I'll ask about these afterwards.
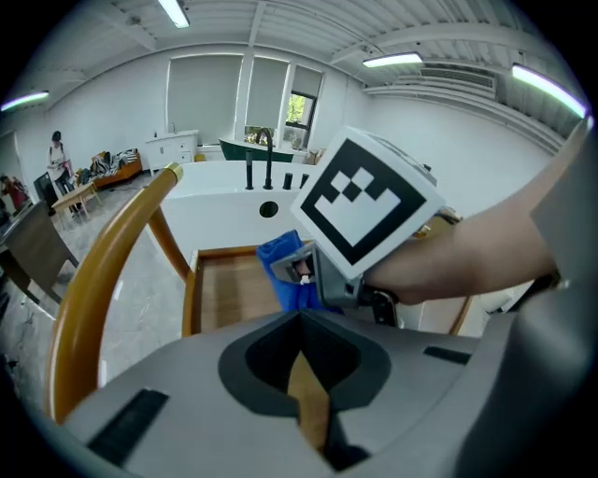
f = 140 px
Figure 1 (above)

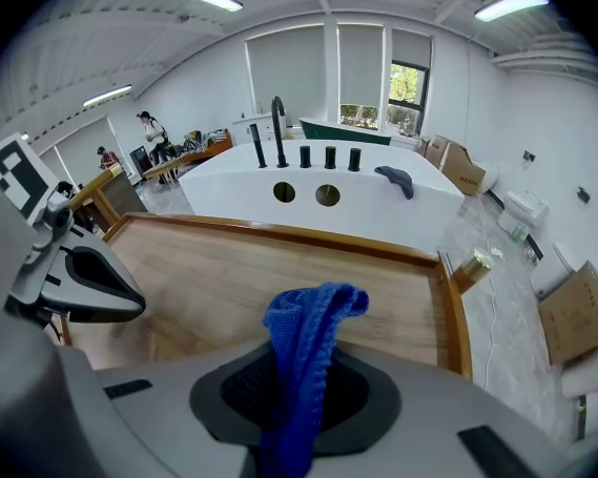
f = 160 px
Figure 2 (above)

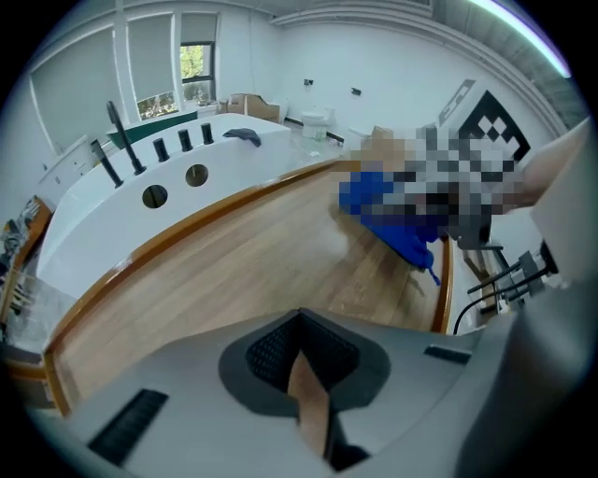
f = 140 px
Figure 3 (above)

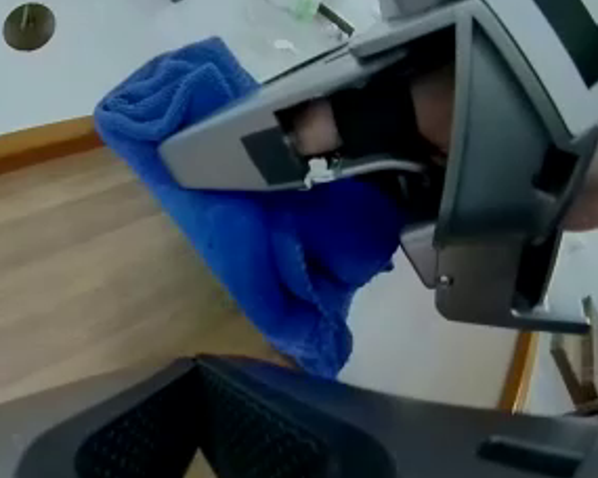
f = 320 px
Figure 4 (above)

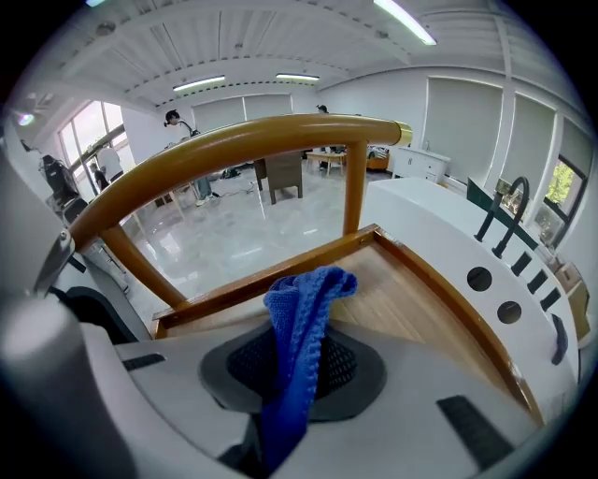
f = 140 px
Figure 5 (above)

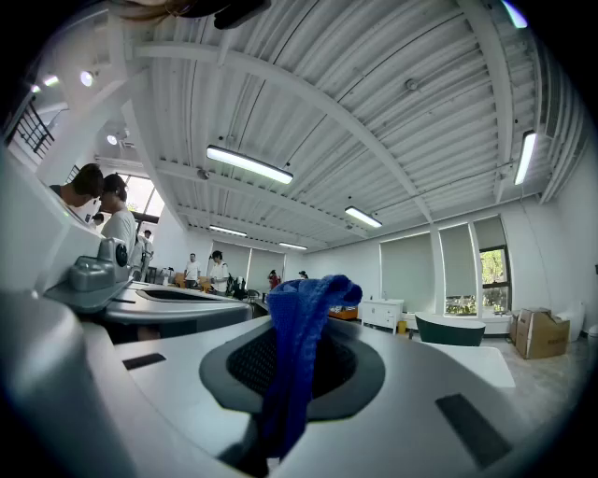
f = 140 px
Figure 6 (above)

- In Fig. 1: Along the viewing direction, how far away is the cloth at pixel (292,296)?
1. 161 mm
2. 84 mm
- 1. 161 mm
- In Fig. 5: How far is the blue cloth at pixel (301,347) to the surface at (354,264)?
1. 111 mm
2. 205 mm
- 1. 111 mm
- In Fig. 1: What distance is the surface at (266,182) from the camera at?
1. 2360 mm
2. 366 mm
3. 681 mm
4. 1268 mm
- 3. 681 mm
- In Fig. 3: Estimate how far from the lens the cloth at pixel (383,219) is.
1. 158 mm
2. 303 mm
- 1. 158 mm
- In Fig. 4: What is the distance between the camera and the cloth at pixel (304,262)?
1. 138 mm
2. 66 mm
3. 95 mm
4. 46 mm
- 1. 138 mm
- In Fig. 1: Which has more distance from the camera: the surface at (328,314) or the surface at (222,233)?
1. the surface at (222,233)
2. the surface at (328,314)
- 1. the surface at (222,233)
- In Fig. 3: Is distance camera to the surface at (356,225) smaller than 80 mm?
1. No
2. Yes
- 1. No
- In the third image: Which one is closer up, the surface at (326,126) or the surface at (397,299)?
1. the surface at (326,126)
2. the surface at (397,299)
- 2. the surface at (397,299)
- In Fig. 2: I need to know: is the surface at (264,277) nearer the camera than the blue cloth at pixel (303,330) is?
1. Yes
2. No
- 2. No
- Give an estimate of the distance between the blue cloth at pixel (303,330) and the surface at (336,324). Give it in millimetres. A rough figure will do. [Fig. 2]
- 18 mm
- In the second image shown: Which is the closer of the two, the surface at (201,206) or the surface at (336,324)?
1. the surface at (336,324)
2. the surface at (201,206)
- 1. the surface at (336,324)
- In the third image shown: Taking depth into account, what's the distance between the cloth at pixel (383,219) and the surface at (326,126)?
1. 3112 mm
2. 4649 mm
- 1. 3112 mm
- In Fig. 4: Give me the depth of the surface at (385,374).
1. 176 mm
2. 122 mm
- 1. 176 mm
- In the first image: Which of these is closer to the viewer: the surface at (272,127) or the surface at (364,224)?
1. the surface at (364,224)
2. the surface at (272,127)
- 1. the surface at (364,224)
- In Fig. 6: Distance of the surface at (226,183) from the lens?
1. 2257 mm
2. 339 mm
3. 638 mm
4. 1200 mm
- 1. 2257 mm
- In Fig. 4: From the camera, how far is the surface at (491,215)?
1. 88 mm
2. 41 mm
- 1. 88 mm
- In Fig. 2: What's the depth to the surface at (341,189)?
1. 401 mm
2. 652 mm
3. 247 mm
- 2. 652 mm
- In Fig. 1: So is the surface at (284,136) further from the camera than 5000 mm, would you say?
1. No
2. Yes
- 1. No
